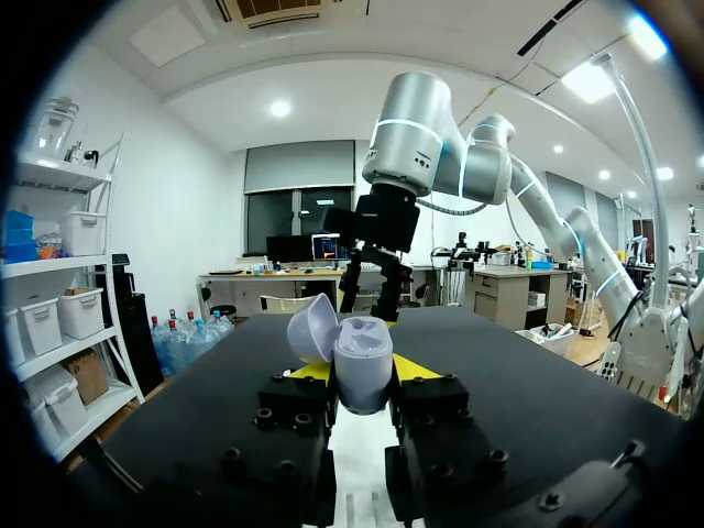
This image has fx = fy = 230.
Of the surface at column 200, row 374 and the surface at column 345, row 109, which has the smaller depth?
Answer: surface at column 200, row 374
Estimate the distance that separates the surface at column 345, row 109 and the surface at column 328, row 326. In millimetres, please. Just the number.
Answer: 2682
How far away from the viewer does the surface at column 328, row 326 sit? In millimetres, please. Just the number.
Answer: 114
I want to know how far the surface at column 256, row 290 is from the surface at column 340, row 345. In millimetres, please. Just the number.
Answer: 3037
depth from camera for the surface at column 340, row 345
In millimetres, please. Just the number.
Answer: 98
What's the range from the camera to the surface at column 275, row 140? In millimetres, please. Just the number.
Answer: 2613
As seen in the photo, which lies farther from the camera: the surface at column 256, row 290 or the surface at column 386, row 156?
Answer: surface at column 256, row 290
